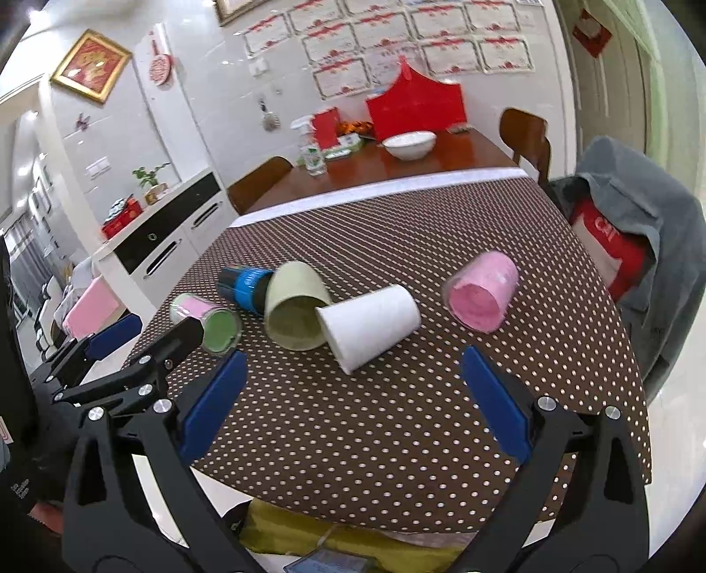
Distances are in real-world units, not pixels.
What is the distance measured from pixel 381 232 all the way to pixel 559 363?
0.353 m

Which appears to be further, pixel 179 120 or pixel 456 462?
pixel 179 120

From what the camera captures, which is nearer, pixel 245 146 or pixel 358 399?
pixel 358 399

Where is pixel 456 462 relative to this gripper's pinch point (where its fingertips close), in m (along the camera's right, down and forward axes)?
(0.081, 0.116, 0.038)

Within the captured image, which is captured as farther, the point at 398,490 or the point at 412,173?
the point at 412,173

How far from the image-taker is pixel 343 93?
3.766ft

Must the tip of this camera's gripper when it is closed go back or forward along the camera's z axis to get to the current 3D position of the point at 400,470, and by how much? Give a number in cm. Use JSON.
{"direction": "forward", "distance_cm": 4.7}

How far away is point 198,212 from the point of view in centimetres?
141.0

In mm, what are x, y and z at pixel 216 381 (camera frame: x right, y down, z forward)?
(-49, 39, 82)

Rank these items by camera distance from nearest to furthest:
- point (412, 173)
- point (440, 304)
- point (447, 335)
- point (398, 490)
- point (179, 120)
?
point (398, 490) → point (447, 335) → point (440, 304) → point (412, 173) → point (179, 120)

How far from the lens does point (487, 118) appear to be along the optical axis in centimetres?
107.5

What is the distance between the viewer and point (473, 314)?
267 mm

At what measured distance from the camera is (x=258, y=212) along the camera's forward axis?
78.3 centimetres

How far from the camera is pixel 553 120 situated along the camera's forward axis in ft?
3.157

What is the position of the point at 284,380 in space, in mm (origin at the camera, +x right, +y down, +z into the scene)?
(-79, 124, 287)

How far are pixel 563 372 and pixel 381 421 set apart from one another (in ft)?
0.590

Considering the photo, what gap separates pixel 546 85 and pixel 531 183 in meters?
1.023

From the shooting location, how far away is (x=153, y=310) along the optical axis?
109.5cm

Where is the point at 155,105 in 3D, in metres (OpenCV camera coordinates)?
(-1.355, -1.139, 1.217)

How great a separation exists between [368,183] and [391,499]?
67.2 cm

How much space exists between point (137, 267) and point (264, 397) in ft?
3.912

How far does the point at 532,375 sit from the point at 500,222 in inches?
10.74

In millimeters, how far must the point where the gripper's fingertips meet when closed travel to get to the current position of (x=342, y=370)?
165

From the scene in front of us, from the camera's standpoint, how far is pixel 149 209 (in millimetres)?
1078

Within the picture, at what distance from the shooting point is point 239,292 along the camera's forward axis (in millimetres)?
360

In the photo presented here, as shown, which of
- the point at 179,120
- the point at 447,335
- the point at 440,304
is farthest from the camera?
the point at 179,120

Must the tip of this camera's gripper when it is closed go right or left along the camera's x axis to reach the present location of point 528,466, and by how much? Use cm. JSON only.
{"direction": "right", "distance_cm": 4.0}
